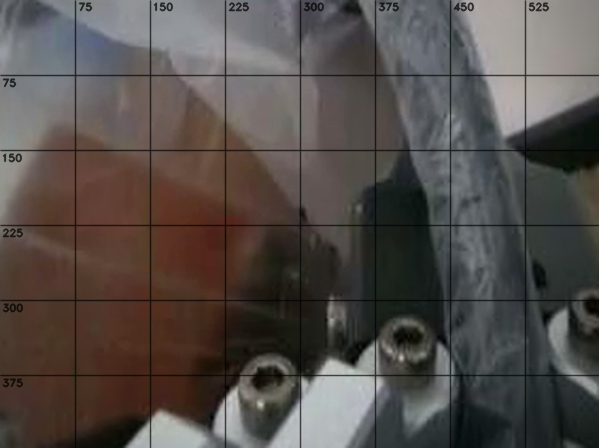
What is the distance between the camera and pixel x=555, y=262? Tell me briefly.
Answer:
Pixel x=555, y=262 sits about 10.0cm away.
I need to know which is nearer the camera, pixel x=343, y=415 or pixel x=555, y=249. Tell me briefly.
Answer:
Pixel x=343, y=415 is nearer the lens.
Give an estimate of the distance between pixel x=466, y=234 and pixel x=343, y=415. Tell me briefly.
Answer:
About 2.6cm apart.
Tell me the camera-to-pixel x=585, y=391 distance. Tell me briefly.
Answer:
I'd estimate 8.5cm.
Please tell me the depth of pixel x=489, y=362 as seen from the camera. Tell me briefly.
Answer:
I'd estimate 8.7cm.
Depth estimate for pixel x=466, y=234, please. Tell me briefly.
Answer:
Pixel x=466, y=234 sits about 9.0cm away.
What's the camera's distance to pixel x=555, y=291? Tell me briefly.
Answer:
Its depth is about 9.6cm.
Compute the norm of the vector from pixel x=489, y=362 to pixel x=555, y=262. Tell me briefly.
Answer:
Approximately 2.1cm.
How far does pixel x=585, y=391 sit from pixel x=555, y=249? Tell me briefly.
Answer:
Around 2.1cm, point to point.
